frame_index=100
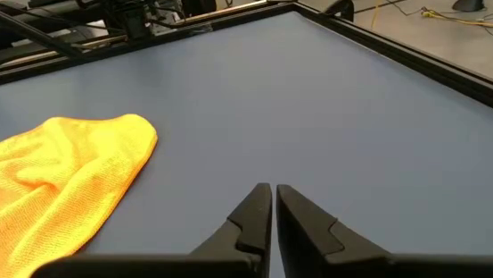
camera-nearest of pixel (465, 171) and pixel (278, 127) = pixel (465, 171)
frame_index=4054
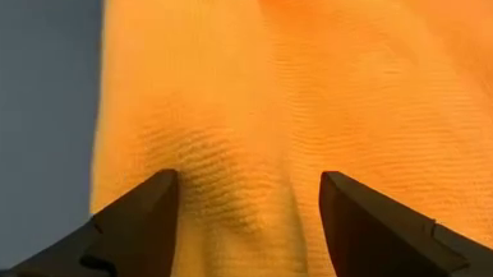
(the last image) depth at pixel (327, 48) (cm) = 16.7
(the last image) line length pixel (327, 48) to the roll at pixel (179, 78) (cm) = 6.9
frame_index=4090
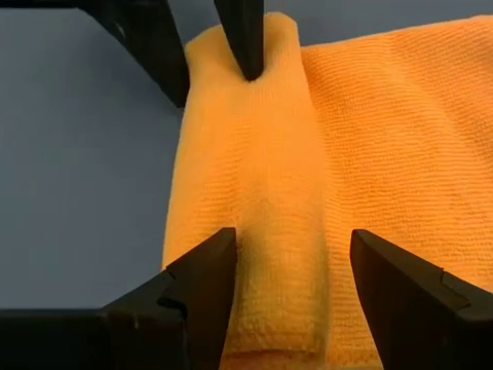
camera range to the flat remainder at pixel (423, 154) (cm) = 14.4
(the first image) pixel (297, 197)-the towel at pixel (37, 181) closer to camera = pixel (297, 197)
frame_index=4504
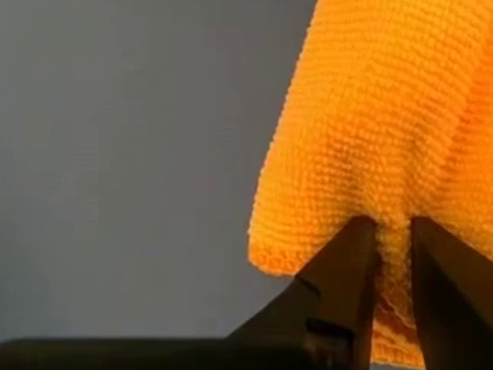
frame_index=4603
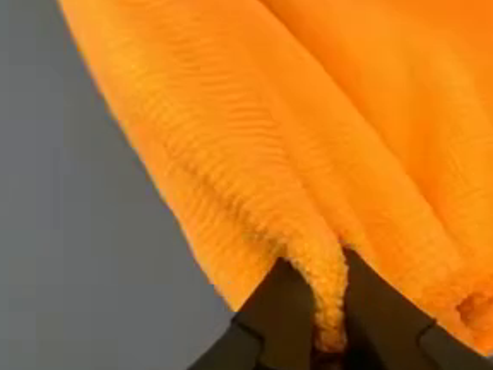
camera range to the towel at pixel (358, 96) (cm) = 12.3
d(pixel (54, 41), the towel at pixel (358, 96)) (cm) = 9.7
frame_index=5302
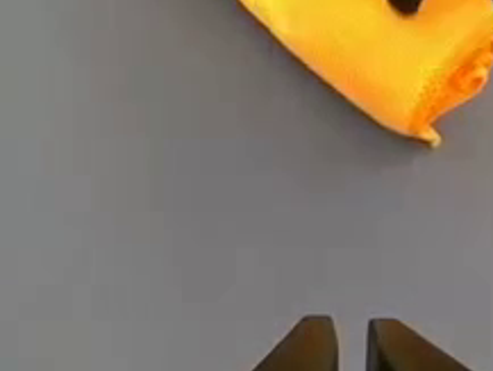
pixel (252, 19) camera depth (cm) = 33.1
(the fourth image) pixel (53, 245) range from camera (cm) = 16.9
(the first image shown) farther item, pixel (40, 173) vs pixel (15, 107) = pixel (15, 107)
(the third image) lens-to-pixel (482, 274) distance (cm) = 12.4
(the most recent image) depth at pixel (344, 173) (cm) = 29.9
